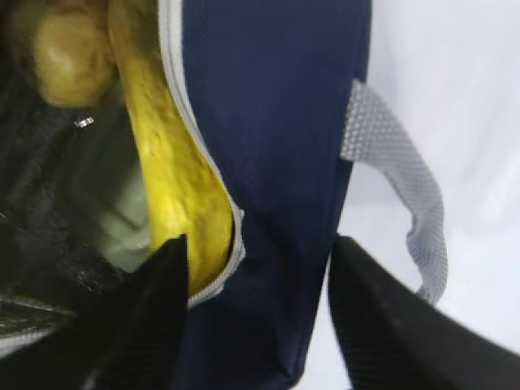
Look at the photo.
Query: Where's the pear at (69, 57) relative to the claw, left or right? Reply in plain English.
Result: To bring the tool in line with the pear at (69, 57), nudge it left.
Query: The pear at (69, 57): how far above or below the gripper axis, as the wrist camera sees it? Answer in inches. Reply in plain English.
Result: To line the gripper up with the pear at (69, 57) in its own frame, it must move 1.7 inches up.
